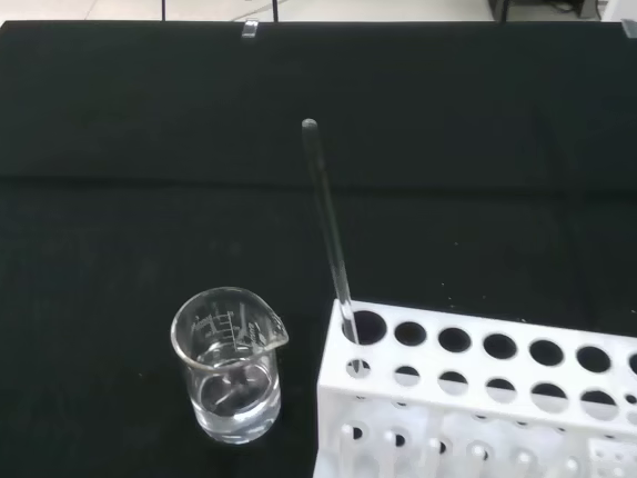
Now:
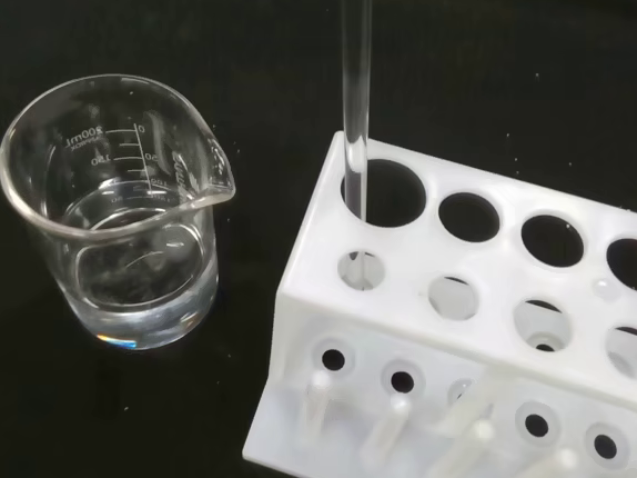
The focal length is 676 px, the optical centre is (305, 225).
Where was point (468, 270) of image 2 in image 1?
[413, 360]
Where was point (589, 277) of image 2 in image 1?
[475, 355]
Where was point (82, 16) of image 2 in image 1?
[172, 249]
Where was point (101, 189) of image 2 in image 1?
[213, 348]
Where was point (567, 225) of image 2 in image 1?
[462, 331]
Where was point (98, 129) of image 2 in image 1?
[210, 316]
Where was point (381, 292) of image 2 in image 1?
[369, 378]
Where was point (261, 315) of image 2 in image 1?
[309, 414]
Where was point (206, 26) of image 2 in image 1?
[249, 243]
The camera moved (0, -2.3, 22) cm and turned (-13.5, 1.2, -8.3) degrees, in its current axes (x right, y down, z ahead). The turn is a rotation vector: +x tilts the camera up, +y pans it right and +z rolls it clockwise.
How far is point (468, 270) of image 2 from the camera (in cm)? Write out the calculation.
In image 1: (413, 360)
Lens distortion: small
With the camera's turn undone = (413, 360) rotated by (13.5, -1.2, 8.3) degrees = (388, 212)
Shift in x = 388 - 468 = -80 px
Pixels from centre = 388 - 305 = 83 px
Depth = (focal length * move right - pixels from centre * move ahead) / shift = (676 * 0 - 83 * 22) / (-80) = (0 - 1826) / (-80) = -1826 / (-80) = 22.8 cm
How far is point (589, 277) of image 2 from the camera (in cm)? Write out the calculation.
In image 1: (475, 355)
Lens distortion: small
With the camera's turn undone = (475, 355) rotated by (13.5, -1.2, 8.3) degrees = (448, 216)
Shift in x = 448 - 589 = -141 px
Pixels from centre = 448 - 305 = 143 px
Depth = (focal length * move right - pixels from centre * move ahead) / shift = (676 * 0 - 143 * 22) / (-141) = (0 - 3146) / (-141) = -3146 / (-141) = 22.3 cm
